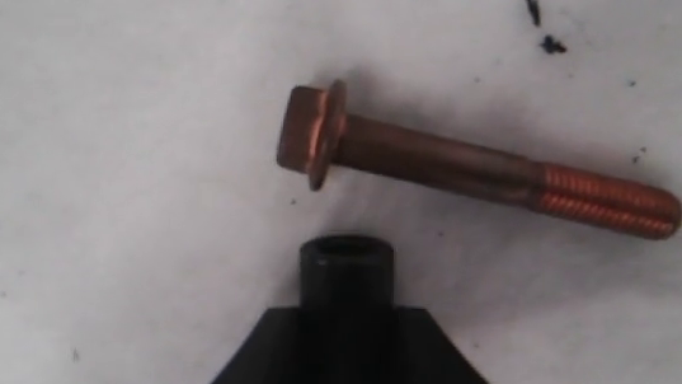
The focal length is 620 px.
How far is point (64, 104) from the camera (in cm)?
12.4
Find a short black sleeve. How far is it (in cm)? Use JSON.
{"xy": [342, 275], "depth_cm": 10.5}
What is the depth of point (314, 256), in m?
0.108
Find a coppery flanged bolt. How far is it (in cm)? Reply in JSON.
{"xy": [466, 167], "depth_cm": 11.1}
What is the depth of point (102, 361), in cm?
13.3
